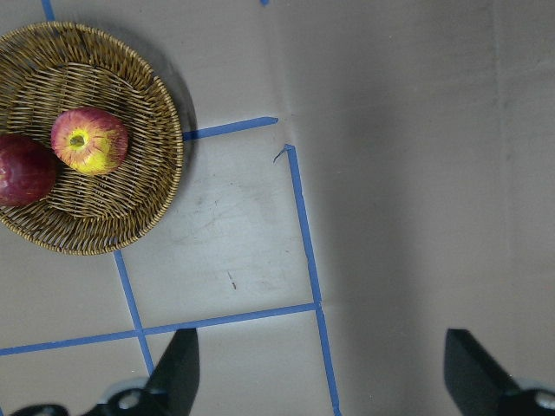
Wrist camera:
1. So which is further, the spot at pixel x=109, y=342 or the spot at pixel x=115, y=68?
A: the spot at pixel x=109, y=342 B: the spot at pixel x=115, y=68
A
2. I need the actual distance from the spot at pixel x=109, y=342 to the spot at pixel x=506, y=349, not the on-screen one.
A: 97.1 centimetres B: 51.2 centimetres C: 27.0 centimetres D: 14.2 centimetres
B
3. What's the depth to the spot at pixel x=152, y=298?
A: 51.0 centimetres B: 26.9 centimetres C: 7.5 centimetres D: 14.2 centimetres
A
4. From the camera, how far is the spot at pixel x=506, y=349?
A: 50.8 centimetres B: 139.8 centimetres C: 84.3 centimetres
A
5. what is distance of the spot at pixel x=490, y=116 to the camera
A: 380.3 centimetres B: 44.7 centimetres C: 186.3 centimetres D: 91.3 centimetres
B
